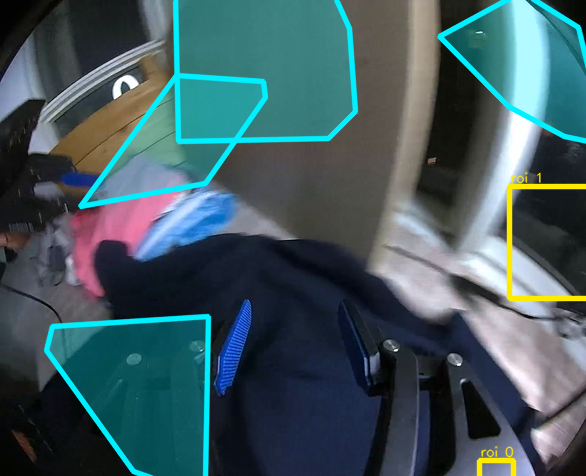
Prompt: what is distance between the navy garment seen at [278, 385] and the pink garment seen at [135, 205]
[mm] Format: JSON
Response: {"answer_mm": 276}

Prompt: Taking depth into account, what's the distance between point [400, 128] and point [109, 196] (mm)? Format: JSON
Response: {"answer_mm": 404}

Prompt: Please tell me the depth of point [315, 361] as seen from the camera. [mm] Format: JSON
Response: {"answer_mm": 170}

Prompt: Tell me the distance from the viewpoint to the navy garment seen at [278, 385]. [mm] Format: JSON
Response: {"answer_mm": 156}

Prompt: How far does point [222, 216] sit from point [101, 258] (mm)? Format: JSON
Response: {"answer_mm": 183}

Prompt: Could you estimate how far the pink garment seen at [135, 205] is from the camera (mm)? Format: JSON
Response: {"answer_mm": 248}

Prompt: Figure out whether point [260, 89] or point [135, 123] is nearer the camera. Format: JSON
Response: {"answer": "point [260, 89]"}

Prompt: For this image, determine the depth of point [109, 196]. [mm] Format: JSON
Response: {"answer_mm": 276}

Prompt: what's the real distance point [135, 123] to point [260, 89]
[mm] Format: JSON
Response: {"answer_mm": 442}

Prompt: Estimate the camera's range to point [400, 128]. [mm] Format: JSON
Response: {"answer_mm": 105}

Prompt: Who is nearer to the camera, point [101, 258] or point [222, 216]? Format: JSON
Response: {"answer": "point [101, 258]"}

